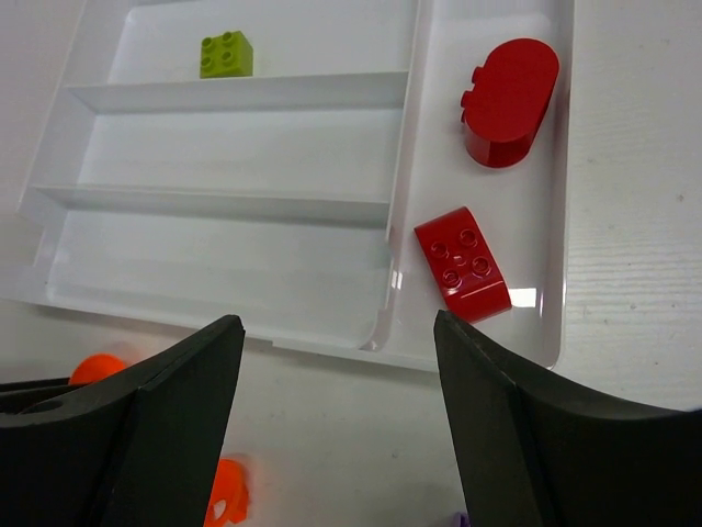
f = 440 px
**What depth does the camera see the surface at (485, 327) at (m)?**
About 0.23m

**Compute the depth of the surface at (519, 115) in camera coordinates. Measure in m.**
About 0.22m

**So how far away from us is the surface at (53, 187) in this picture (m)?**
About 0.30m

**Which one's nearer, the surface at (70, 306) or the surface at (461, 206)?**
The surface at (461, 206)

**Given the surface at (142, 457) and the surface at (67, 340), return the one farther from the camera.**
The surface at (67, 340)

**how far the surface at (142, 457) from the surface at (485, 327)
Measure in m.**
About 0.19m

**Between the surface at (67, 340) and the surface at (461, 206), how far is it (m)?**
About 0.28m

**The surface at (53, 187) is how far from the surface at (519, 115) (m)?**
About 0.30m

